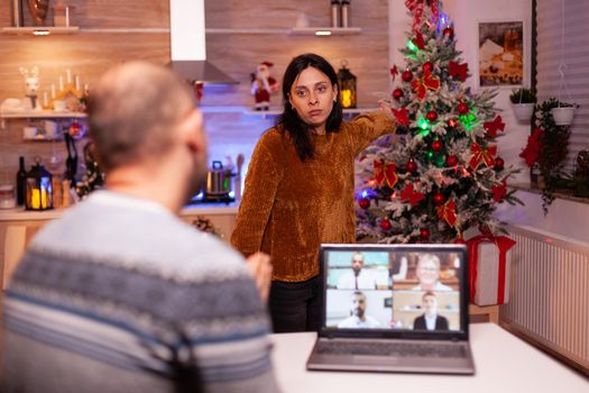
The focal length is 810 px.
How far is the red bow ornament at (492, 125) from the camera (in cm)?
409.0
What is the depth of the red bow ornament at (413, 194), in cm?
407.4
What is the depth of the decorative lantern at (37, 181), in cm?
484.8
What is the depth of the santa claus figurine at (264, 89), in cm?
505.5
